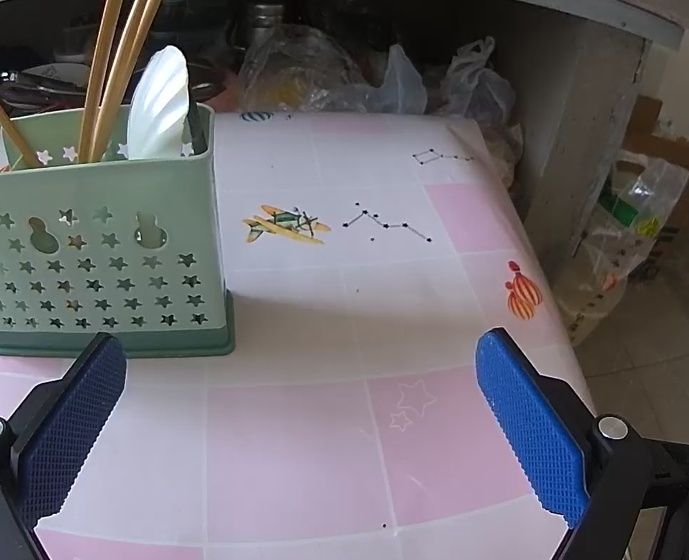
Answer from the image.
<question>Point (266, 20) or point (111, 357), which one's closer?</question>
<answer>point (111, 357)</answer>
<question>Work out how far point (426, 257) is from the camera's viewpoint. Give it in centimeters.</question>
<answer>34.9</answer>
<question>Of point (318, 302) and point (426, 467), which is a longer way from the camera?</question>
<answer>point (318, 302)</answer>
